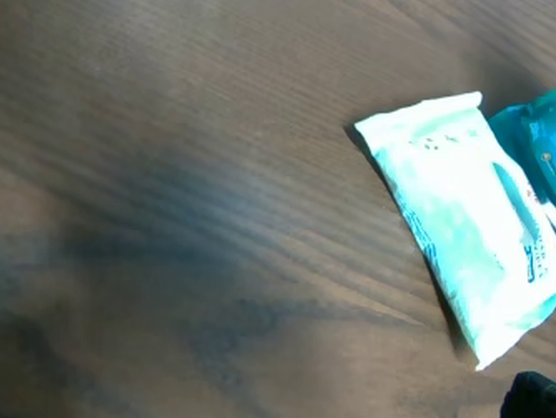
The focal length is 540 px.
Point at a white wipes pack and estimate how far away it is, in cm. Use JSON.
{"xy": [466, 202], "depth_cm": 23.9}
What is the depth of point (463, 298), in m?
0.233
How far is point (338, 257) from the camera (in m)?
0.241
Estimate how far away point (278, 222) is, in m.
0.235
